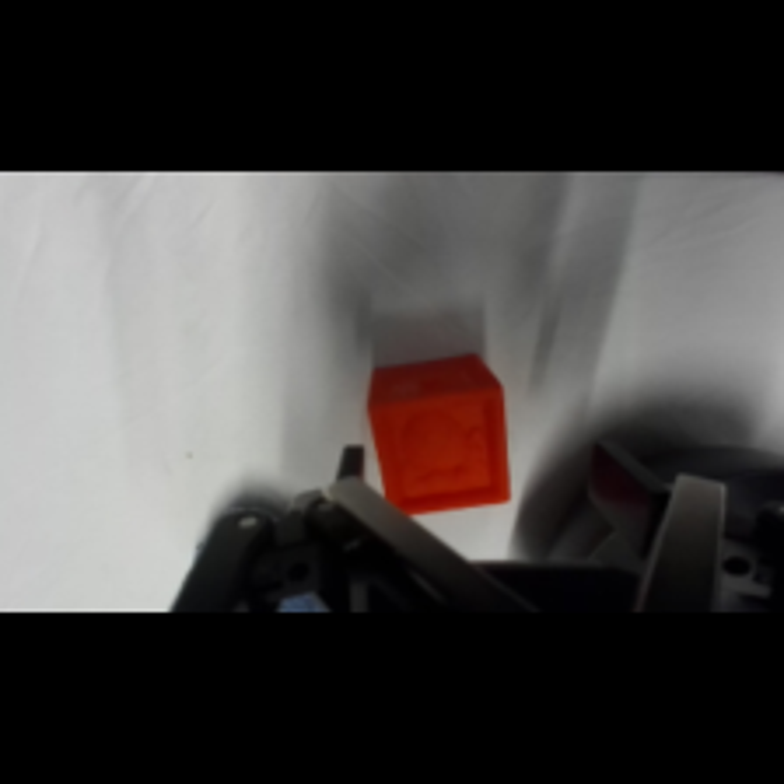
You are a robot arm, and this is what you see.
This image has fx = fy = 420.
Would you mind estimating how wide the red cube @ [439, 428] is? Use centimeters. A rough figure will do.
5 cm

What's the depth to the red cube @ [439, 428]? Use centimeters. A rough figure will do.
18 cm

